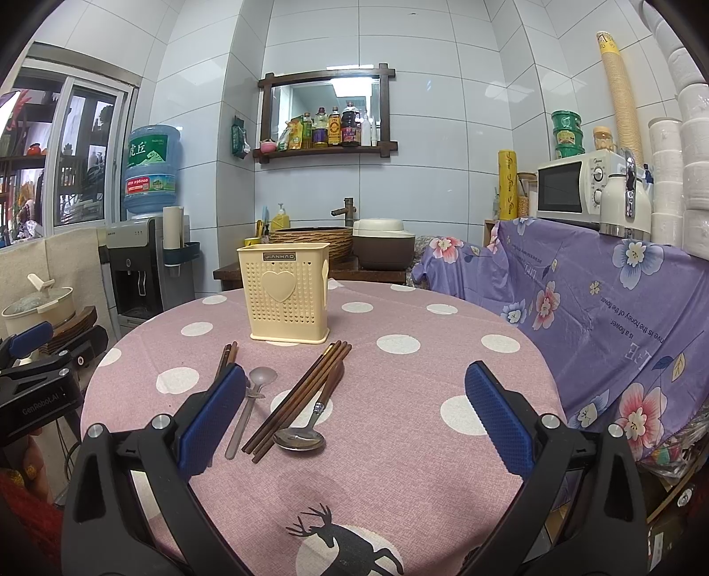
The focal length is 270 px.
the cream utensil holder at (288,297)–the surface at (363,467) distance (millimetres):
284
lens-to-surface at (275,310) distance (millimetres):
426
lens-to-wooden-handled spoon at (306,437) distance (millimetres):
219
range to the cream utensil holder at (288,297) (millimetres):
418
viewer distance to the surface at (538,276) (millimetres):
802
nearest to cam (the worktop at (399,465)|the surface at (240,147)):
worktop at (399,465)
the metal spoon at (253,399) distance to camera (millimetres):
285
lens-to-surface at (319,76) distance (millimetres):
1168
